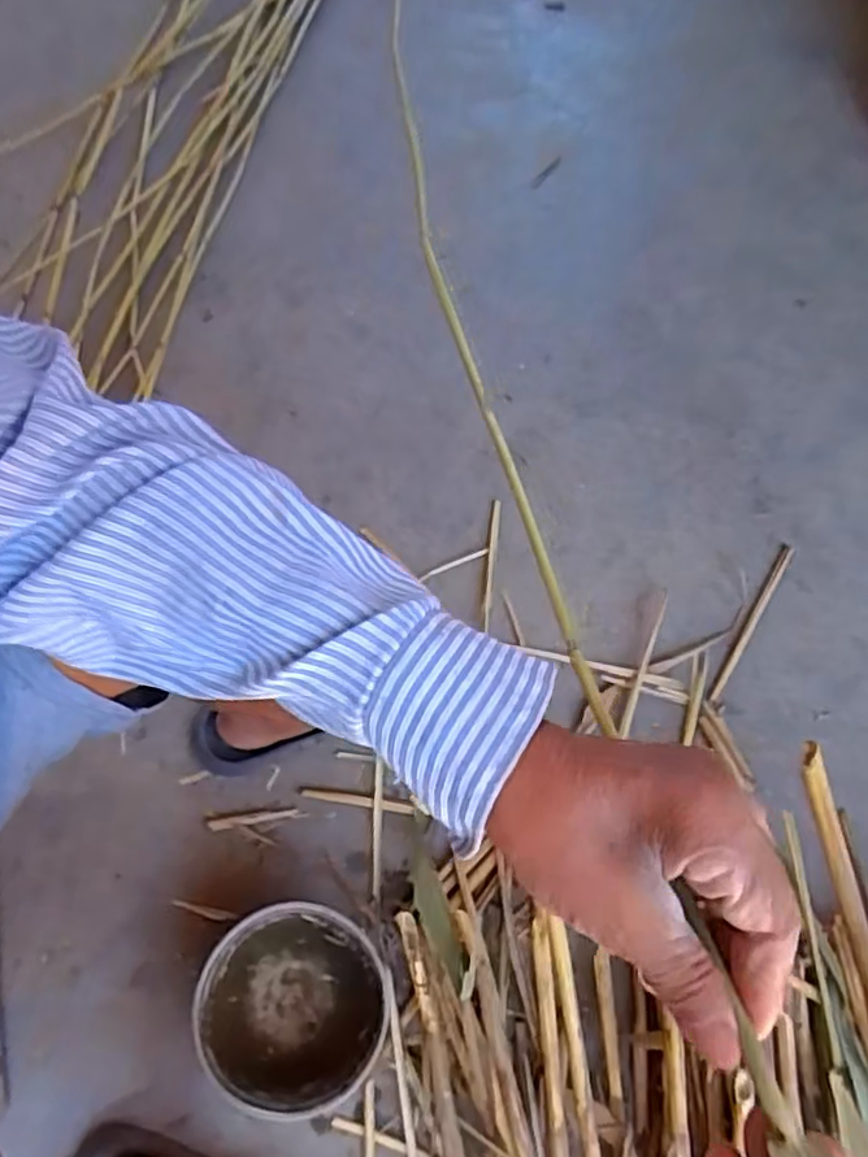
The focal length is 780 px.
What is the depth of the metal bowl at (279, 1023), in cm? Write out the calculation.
Endpoints: (294, 901), (294, 1120)
Actual size ≈ 19.4 cm
Apparent size = 1120 - 901 = 219 px
Depth = focal length * actual size / apparent size = 780 * 19.4 / 219 = 69.1 cm
